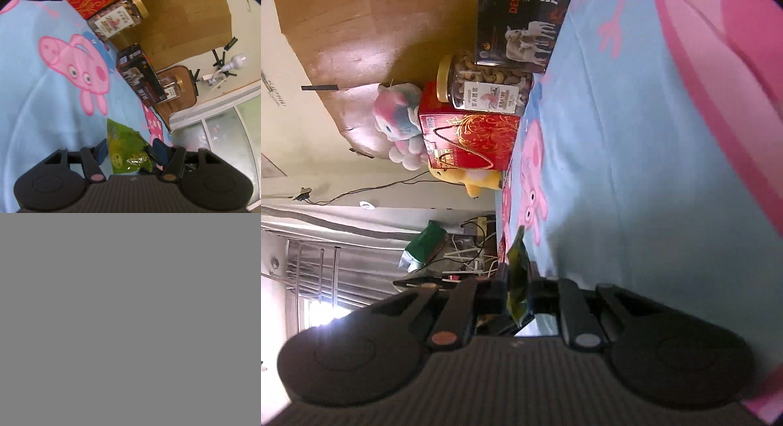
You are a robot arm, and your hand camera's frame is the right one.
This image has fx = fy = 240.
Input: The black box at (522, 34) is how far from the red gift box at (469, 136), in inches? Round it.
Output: About 12 in.
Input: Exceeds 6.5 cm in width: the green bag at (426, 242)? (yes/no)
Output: Yes.
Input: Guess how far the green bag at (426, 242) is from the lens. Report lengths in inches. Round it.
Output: About 38 in.
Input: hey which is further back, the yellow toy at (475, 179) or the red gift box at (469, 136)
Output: The yellow toy.
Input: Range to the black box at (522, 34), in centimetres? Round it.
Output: About 20 cm.
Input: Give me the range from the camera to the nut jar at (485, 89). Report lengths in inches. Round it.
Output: About 14 in.
